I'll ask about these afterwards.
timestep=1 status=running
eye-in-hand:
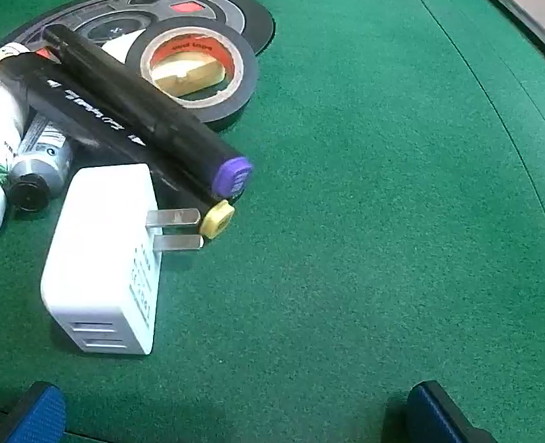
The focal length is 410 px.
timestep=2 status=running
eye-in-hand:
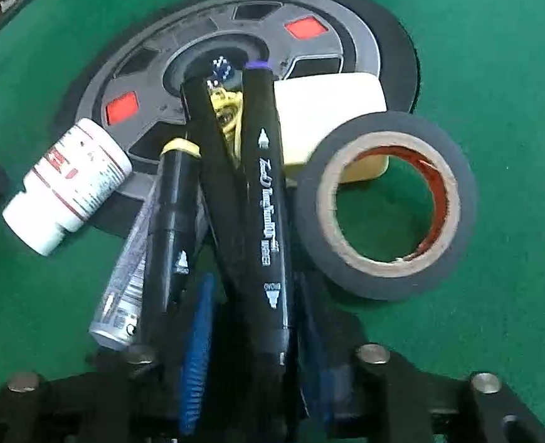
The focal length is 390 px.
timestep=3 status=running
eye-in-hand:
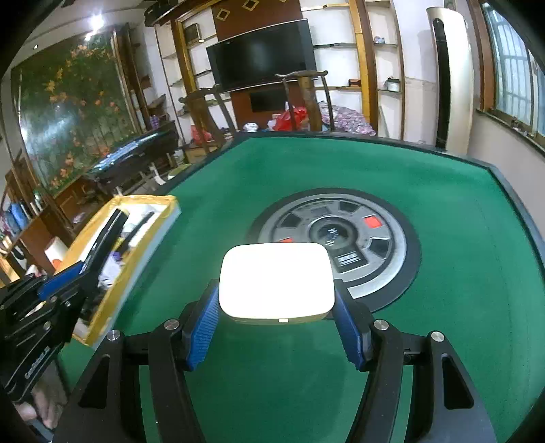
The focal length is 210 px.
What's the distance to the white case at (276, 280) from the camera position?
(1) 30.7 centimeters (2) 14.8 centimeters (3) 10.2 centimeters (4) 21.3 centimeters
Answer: (3)
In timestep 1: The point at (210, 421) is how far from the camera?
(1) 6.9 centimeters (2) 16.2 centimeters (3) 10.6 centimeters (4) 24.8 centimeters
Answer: (3)
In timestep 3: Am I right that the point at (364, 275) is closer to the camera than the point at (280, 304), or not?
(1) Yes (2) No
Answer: (2)
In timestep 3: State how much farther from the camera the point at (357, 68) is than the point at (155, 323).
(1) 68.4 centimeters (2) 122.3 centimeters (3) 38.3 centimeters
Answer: (2)
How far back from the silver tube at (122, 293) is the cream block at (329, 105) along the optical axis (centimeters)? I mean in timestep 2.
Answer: 2.3 centimeters
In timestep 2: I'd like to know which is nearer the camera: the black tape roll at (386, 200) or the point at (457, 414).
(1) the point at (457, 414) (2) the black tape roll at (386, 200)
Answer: (1)
